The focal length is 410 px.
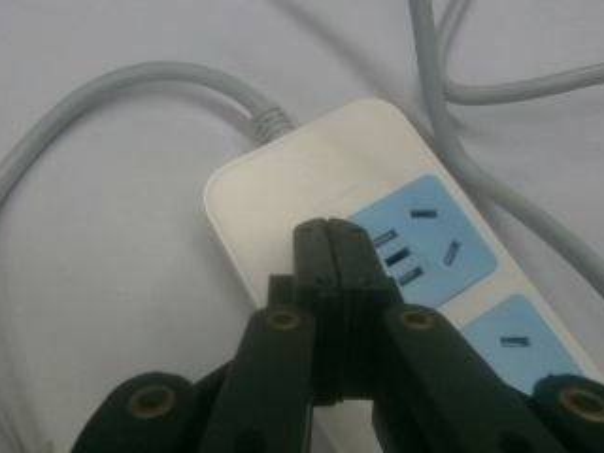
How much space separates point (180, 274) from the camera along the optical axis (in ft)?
0.462

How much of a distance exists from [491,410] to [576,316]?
4.68 inches

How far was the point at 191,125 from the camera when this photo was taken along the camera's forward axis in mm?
160

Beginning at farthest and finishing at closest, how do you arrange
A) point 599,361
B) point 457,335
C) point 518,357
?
1. point 599,361
2. point 518,357
3. point 457,335

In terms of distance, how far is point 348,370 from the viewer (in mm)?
79

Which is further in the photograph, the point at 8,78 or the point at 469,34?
the point at 469,34

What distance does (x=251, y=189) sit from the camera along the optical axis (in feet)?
0.398

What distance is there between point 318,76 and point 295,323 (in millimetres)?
129

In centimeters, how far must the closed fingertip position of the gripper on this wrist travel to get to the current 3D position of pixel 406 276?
2.5

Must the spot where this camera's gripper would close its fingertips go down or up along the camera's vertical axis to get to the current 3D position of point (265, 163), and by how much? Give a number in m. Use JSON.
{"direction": "up", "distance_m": 0.026}

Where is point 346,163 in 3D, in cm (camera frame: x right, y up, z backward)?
(1.3, 1.9, -12.6)

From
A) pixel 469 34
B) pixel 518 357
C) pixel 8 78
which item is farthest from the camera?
pixel 469 34

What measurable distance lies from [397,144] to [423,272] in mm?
41

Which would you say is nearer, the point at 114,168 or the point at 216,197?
the point at 216,197

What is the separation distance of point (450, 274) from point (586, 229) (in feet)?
0.257

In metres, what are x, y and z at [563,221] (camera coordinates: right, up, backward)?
(0.099, 0.002, -0.158)

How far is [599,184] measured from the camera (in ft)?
0.537

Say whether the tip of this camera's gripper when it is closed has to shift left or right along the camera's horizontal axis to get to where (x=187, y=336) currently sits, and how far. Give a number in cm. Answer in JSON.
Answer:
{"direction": "left", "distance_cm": 4.3}

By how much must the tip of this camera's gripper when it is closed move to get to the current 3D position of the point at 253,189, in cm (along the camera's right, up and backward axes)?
(-2.0, 1.7, -0.9)

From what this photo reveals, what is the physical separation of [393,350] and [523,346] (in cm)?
6.4

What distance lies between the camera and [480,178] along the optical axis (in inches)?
6.05

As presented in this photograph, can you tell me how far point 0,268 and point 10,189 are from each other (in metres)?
0.030

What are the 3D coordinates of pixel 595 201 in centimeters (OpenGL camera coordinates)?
(11.4, 1.0, -16.1)

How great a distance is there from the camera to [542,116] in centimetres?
17.2

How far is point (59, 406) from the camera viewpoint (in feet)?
0.410

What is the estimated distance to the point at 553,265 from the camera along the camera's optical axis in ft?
0.495
